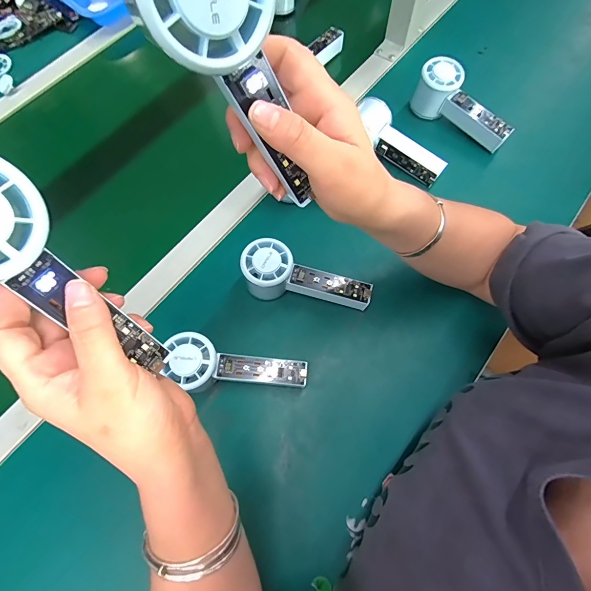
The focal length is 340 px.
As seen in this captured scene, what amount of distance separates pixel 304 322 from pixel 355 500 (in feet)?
0.632

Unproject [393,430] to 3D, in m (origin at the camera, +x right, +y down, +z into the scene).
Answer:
(0.106, 0.146, 0.369)

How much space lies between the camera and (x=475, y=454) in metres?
0.243

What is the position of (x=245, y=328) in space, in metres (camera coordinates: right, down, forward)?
(-0.058, 0.038, 0.396)

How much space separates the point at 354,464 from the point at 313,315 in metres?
0.166

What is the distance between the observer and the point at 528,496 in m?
0.203

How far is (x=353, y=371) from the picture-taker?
388 mm

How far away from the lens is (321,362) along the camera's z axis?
1.287 feet

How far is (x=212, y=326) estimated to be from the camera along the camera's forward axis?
0.390m

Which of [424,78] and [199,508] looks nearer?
[199,508]

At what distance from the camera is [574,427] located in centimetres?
21.2

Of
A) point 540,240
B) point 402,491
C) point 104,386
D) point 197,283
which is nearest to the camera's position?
point 104,386

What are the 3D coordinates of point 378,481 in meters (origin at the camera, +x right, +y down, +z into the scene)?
(0.086, 0.192, 0.354)

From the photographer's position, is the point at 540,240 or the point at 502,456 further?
the point at 540,240

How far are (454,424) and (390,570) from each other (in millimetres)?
112

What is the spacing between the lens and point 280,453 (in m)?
0.366

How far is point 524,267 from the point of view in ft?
0.970

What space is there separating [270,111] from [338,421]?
1.025ft

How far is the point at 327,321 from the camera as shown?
0.408 meters

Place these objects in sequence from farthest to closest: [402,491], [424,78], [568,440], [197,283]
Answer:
[424,78] → [197,283] → [402,491] → [568,440]

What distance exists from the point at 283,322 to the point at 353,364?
0.094m

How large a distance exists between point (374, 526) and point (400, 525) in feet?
0.098

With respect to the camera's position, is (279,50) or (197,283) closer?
(279,50)
